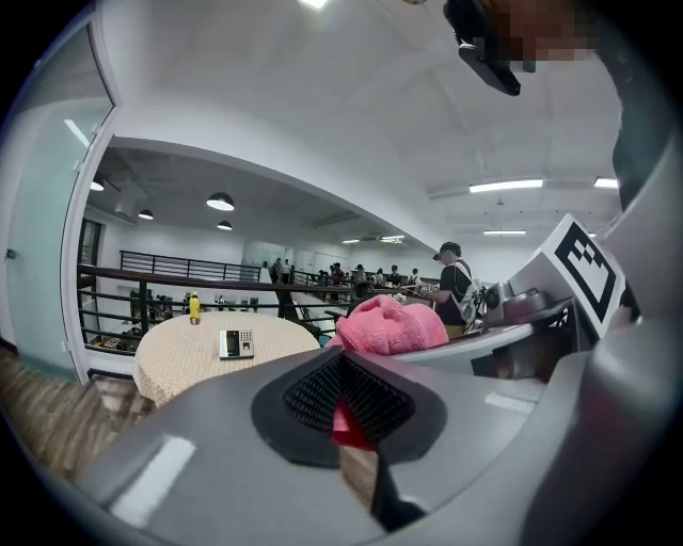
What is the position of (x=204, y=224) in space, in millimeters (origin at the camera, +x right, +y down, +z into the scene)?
(-5988, -1978, 5688)

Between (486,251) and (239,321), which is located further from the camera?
(486,251)

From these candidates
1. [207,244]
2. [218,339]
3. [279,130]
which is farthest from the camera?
[207,244]

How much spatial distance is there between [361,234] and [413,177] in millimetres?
4319

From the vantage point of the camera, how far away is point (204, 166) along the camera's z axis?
3.50 m

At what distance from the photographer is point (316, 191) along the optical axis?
212.5 cm

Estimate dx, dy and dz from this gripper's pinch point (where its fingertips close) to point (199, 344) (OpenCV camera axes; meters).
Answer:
(-0.790, 0.367, 0.558)

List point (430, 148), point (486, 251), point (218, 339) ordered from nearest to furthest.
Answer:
point (218, 339) → point (430, 148) → point (486, 251)

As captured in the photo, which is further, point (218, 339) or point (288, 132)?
point (288, 132)

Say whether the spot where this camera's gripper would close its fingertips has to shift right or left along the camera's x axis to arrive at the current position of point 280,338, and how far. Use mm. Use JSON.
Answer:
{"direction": "left", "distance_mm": 394}

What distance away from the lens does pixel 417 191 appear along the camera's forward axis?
13.025ft

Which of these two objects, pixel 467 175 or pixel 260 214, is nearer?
pixel 467 175

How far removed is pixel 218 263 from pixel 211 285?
22.390 ft

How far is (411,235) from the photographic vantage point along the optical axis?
11.838 feet

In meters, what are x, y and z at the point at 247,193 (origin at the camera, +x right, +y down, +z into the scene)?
(-3.628, -2.951, 5.391)

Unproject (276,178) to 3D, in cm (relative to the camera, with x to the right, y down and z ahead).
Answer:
(-80.5, -115.3, 180.2)

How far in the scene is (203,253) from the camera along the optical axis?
6.04m

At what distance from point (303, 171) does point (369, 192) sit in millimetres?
1302

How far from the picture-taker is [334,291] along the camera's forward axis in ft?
7.33

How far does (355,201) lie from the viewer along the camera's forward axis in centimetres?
244.4

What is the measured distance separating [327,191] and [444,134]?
2.73m

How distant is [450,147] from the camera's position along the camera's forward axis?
252.0cm

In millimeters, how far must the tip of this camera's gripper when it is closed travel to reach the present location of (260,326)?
1195

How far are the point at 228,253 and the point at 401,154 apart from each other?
799.9cm

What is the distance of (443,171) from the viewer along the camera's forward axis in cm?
328.5

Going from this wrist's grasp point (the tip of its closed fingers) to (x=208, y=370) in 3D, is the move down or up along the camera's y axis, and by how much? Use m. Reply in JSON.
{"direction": "down", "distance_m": 0.385}

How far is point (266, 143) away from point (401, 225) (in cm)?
291.7
